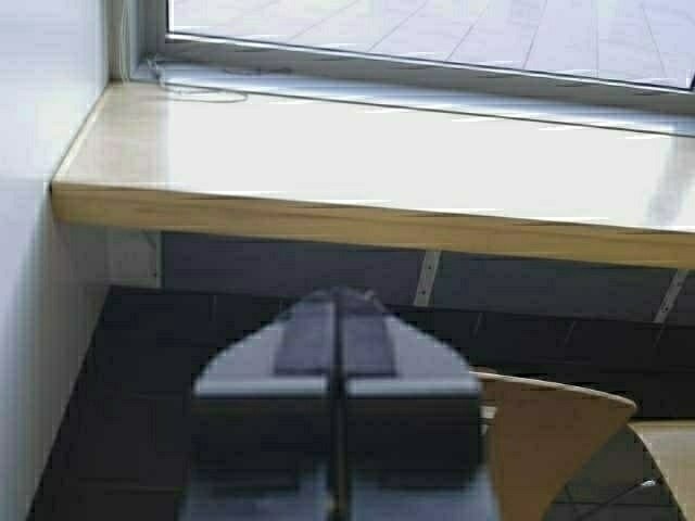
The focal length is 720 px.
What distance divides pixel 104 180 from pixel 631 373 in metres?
1.61

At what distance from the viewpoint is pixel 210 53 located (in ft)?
6.13

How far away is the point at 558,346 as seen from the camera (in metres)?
2.06

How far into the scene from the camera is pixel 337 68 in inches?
73.86

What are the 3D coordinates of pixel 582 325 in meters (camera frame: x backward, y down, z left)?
(-2.026, 0.130, -0.658)

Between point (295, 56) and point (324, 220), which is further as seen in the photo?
point (295, 56)

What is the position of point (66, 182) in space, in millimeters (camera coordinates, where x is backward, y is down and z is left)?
(-1204, -162, 474)

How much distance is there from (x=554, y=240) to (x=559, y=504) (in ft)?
2.13

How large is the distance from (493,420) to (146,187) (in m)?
0.73

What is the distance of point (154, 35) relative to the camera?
6.049 ft

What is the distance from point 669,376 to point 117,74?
69.23 inches

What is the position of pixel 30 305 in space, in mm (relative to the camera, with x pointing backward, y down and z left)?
(-1094, 40, 485)

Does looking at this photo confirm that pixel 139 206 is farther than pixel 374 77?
No

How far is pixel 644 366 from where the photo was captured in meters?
2.13

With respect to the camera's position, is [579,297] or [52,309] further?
[579,297]

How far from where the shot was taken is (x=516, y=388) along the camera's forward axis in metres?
0.82

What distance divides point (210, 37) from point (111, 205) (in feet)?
2.66

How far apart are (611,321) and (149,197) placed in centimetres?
136.9

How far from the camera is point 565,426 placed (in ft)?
2.86

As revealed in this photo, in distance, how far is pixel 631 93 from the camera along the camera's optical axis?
1.95 meters

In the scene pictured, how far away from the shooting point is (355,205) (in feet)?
4.24
